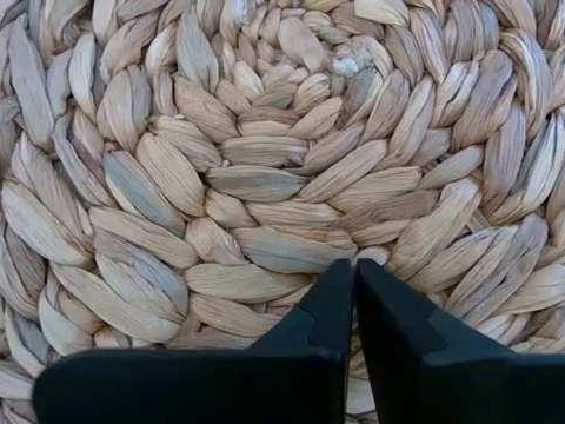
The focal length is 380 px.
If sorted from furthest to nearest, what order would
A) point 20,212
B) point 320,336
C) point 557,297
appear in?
1. point 20,212
2. point 557,297
3. point 320,336

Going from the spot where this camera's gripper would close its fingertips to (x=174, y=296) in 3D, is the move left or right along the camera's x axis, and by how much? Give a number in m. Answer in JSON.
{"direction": "left", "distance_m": 0.051}

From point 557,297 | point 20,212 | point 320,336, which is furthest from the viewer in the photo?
point 20,212

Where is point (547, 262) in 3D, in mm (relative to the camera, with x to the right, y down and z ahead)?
(81, 15, 110)

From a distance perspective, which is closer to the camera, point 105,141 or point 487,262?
point 487,262

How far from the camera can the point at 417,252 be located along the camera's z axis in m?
0.11

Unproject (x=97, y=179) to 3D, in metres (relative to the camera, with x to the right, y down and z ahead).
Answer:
(-0.063, -0.011, 0.136)

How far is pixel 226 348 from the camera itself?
11.6cm

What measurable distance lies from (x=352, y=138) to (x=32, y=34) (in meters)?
0.13

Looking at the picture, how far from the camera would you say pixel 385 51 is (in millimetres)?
128

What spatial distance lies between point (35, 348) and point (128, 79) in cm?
9.5

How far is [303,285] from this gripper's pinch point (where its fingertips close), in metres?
0.02

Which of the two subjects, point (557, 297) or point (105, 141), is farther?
point (105, 141)

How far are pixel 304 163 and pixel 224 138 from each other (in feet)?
0.10

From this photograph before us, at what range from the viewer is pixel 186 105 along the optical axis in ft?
0.44

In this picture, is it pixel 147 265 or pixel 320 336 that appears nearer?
pixel 320 336

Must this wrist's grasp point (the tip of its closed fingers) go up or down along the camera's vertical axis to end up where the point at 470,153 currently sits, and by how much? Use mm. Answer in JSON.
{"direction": "up", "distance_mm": 39}

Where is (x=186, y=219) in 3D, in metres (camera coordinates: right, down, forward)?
(-0.032, 0.003, 0.130)

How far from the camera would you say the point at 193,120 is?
0.13m

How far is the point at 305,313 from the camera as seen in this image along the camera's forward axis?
72 millimetres

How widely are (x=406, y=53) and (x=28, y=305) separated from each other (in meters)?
0.15

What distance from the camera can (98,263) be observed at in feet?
0.41

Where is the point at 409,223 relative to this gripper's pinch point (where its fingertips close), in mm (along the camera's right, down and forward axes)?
(20, -17, 7)

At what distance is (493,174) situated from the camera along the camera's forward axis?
0.12 m

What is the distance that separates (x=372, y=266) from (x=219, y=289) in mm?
46

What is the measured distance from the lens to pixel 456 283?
114mm

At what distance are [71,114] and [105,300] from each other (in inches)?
2.78
